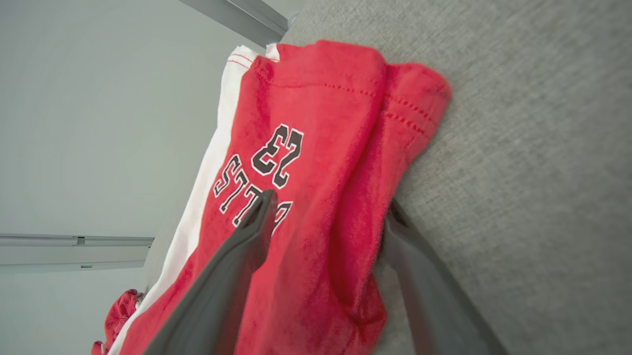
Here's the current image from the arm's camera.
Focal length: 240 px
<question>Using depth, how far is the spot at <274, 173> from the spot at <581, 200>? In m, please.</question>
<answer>I get 0.13 m.</answer>
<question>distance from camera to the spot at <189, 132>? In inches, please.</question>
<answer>Somewhere near 25 in.</answer>
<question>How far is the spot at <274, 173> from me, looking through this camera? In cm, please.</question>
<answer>Its depth is about 15 cm.</answer>
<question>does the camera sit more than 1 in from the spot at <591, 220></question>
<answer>Yes</answer>
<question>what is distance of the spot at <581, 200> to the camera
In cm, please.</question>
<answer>Depth: 5 cm.</answer>
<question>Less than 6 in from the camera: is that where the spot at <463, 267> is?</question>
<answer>Yes</answer>
